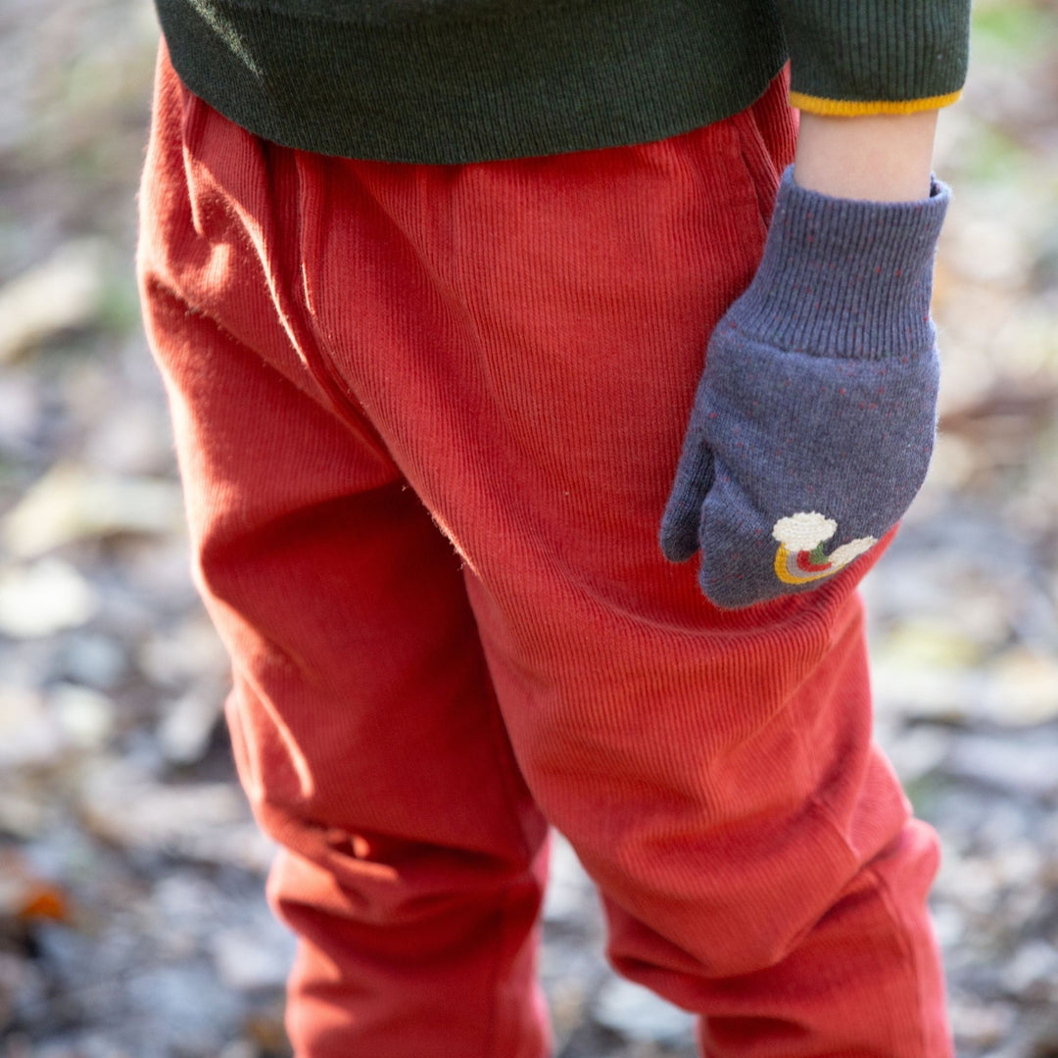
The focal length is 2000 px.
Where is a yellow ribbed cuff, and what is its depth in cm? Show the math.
Position in the image: (869, 104)
Endpoints: (791, 104), (962, 93)
Size in pixels = √((962 - 791)² + (104 - 93)²) = 171 px
Actual size ≈ 5.7 cm
Distance = focal length × actual size / size in pixels = 2000 × 5.7 / 171 = 66.7 cm
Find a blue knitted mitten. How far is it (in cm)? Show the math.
Position in the image: (814, 400)
Endpoints: (738, 606), (931, 177)
Size in pixels = √((931 - 738)² + (606 - 177)²) = 470 px
Actual size ≈ 16.1 cm
Distance = focal length × actual size / size in pixels = 2000 × 16.1 / 470 = 68.5 cm
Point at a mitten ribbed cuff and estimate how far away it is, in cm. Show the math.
Position in the image: (844, 275)
Endpoints: (726, 319), (939, 233)
Size in pixels = √((939 - 726)² + (319 - 233)²) = 230 px
Actual size ≈ 7.8 cm
Distance = focal length × actual size / size in pixels = 2000 × 7.8 / 230 = 67.8 cm
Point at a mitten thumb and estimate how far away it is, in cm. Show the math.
Position in the image: (687, 499)
Endpoints: (674, 560), (695, 423)
Size in pixels = √((695 - 674)² + (560 - 423)²) = 139 px
Actual size ≈ 4.9 cm
Distance = focal length × actual size / size in pixels = 2000 × 4.9 / 139 = 70.5 cm
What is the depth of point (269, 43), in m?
0.715
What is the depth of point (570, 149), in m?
0.695
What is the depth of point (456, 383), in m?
0.742
